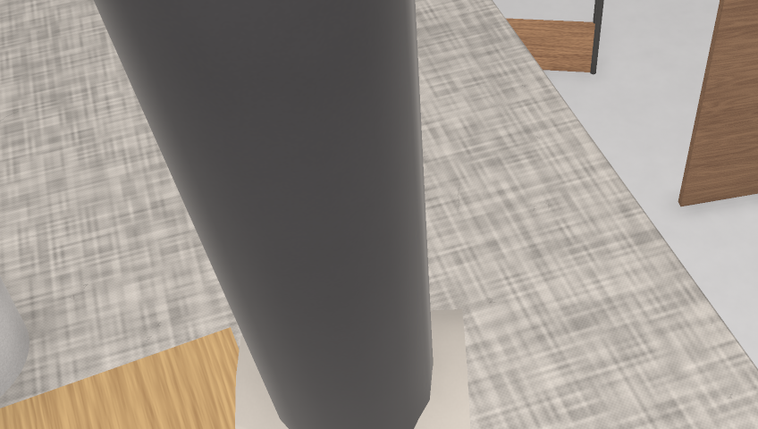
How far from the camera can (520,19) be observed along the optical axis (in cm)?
229.3

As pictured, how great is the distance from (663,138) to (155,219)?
156.5cm

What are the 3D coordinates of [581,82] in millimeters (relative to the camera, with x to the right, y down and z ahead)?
(437, -284, 2141)

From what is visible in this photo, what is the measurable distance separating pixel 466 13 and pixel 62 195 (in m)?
0.321

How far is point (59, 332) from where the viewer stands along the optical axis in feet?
1.817

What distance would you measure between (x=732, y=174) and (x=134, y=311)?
1490 mm

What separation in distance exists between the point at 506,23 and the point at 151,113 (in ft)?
1.944

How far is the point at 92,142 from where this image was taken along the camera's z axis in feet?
2.192

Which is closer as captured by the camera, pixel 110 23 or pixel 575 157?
pixel 110 23

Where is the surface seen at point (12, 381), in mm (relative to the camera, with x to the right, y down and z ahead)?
(-196, 89, 531)

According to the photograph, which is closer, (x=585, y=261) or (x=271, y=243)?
(x=271, y=243)

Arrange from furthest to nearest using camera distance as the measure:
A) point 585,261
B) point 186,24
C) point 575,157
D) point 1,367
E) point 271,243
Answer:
point 575,157 > point 585,261 > point 1,367 > point 271,243 > point 186,24

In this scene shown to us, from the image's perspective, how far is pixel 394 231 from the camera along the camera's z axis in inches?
7.92

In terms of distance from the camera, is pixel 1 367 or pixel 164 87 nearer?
pixel 164 87

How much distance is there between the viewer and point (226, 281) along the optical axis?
0.715ft

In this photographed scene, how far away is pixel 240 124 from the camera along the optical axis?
0.506ft

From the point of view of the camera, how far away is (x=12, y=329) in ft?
1.728

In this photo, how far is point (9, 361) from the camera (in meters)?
0.525

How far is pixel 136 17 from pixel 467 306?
42.5 cm

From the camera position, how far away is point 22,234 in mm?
611

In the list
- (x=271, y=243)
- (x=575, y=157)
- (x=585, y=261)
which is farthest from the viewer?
(x=575, y=157)

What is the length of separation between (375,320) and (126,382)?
335 mm

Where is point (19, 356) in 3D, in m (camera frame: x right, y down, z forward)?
(-0.193, 0.076, 0.534)
